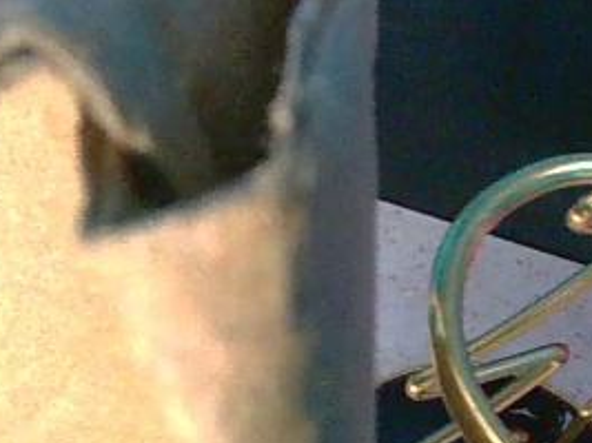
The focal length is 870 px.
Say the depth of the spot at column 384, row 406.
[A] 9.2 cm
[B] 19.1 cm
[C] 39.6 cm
C
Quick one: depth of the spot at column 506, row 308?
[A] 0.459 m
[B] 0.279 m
A
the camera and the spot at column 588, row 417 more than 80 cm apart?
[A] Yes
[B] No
B
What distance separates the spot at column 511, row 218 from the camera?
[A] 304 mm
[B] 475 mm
B
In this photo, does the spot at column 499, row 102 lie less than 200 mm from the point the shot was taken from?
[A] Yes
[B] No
B
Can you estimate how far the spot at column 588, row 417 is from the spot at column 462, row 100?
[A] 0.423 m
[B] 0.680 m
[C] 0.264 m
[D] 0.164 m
D
